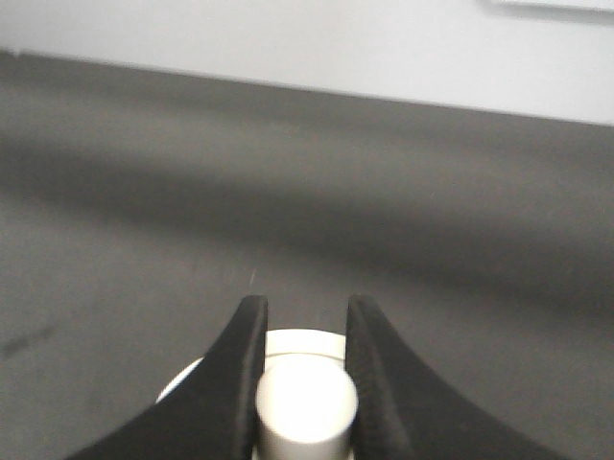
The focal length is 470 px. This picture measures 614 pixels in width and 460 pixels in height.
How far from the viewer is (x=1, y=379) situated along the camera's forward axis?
0.767 feet

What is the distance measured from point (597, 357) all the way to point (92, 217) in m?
0.345

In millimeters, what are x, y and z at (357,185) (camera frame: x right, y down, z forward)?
(45, -26, 424)

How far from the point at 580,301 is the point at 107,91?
58.2cm

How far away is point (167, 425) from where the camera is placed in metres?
0.067

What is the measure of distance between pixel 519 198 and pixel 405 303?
18.4 centimetres

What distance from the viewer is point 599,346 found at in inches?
10.47

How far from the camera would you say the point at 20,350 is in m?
0.251

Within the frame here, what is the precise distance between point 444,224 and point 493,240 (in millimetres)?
37

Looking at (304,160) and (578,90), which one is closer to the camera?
(304,160)

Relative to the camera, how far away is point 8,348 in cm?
25.1

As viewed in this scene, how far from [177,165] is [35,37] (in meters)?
0.511

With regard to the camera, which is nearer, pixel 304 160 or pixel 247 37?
pixel 304 160

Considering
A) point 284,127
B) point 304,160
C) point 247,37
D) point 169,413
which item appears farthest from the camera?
point 247,37

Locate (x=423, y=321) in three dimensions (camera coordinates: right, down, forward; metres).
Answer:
(0.068, 0.063, 0.277)

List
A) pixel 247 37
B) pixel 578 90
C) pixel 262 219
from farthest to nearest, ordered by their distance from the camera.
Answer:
1. pixel 247 37
2. pixel 578 90
3. pixel 262 219

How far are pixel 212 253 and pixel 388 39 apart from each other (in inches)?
16.43

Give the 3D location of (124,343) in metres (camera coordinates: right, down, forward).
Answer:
(-0.098, 0.070, 0.256)

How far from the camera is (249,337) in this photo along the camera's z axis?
0.095 meters

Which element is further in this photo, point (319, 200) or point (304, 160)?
point (304, 160)

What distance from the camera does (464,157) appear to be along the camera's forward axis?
482 millimetres

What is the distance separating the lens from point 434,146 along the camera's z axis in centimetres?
50.5

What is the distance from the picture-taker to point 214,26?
672mm
